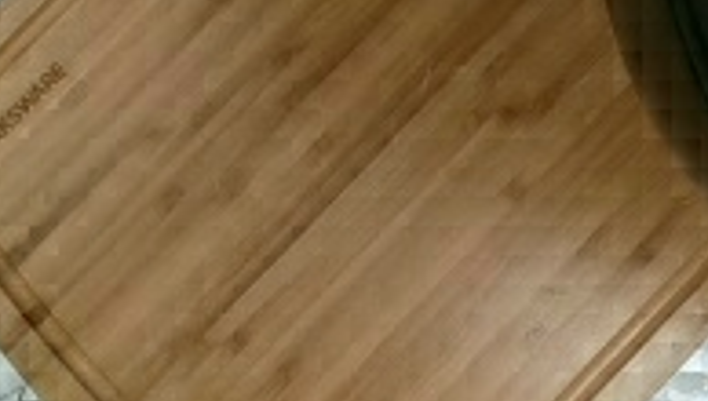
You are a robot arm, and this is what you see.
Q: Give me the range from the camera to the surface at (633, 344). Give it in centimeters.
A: ~42.5 centimeters
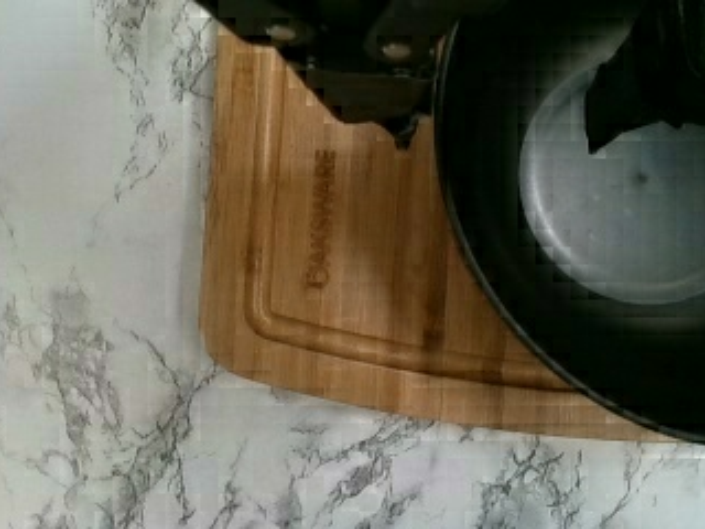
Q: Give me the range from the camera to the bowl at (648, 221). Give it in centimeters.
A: ~24.4 centimeters
